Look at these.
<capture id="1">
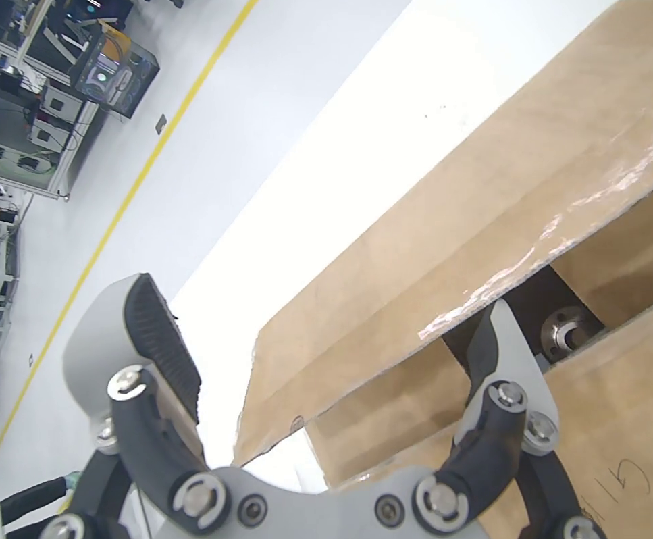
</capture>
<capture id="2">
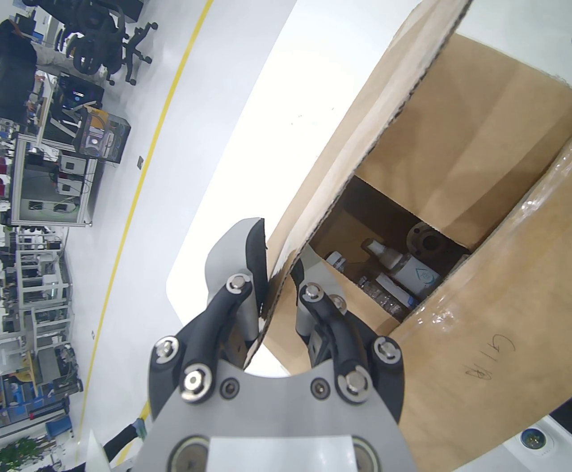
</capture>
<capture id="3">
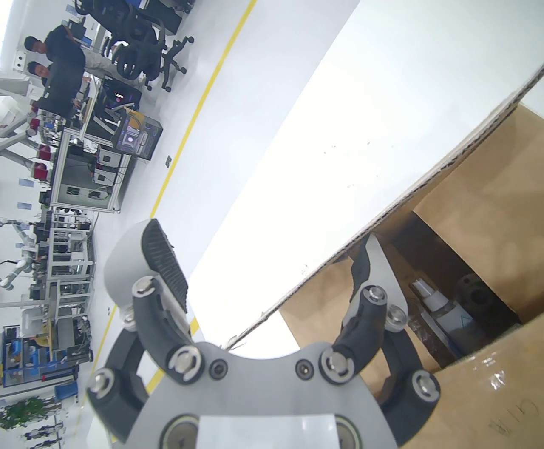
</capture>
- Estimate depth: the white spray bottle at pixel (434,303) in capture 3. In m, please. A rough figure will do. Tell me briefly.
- Depth: 0.26 m.
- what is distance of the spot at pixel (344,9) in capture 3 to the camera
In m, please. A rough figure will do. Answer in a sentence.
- Its depth is about 1.09 m.
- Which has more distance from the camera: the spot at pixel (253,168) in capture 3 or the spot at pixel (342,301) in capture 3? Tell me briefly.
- The spot at pixel (253,168) in capture 3, I'd say.
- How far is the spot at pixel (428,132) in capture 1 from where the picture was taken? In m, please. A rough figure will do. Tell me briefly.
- About 0.39 m.
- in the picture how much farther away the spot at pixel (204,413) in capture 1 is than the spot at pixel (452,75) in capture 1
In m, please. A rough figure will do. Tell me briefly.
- 0.15 m, approximately.
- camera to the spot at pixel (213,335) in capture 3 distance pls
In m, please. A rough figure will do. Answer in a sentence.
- It's roughly 0.59 m from the lens.
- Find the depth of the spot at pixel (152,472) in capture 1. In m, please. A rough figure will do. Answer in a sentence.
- It's 0.06 m away.
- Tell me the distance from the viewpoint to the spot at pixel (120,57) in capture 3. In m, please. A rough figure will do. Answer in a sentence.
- The camera is 2.23 m from the spot at pixel (120,57) in capture 3.
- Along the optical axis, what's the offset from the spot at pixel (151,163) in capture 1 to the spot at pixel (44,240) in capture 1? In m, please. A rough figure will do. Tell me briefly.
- About 1.12 m.
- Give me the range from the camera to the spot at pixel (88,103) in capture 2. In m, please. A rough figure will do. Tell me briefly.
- Roughly 2.82 m from the viewpoint.
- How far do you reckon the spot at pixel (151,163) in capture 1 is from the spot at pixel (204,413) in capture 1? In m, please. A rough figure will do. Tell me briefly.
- Just about 2.11 m.
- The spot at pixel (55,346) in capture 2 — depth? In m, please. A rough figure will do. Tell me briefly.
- Around 3.78 m.
